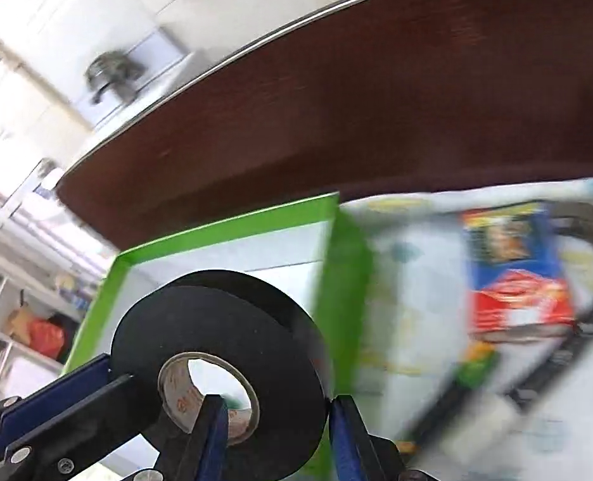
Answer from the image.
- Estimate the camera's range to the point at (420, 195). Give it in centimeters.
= 24.7
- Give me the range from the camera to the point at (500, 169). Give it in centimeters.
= 22.2
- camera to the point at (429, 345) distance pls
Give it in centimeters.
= 21.7
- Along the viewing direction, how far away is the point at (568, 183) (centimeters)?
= 19.7
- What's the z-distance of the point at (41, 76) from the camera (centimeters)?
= 82.0
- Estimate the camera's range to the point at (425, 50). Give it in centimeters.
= 17.9
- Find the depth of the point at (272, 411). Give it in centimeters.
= 11.4
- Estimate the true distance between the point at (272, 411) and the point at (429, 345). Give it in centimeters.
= 13.5
